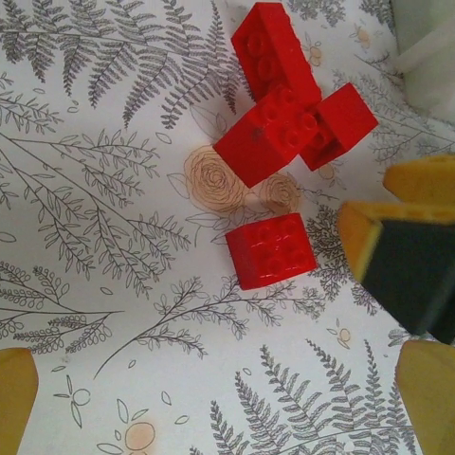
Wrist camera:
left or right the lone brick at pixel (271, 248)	Right.
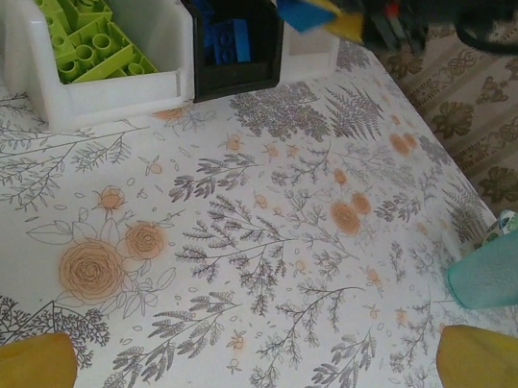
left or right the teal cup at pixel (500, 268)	Right.
